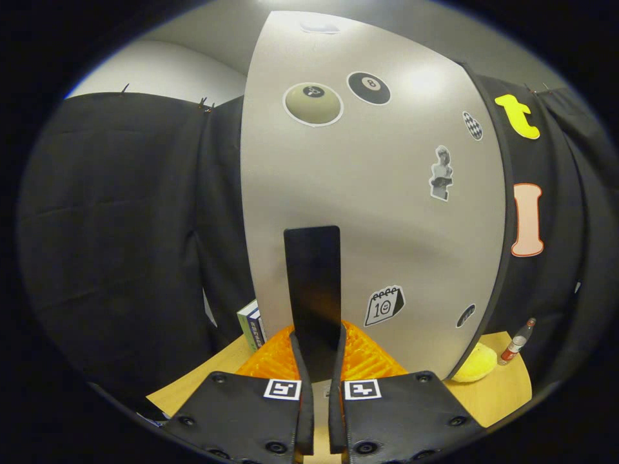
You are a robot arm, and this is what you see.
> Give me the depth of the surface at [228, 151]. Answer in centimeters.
About 87.7 centimeters.
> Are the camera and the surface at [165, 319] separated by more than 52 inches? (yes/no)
No.
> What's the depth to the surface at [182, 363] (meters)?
That's 0.784 meters.
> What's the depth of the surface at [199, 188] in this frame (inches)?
Depth: 37.1 inches.
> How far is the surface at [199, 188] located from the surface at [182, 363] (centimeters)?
About 109.4 centimeters.
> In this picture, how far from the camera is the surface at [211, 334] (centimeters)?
It's 96.3 centimeters away.
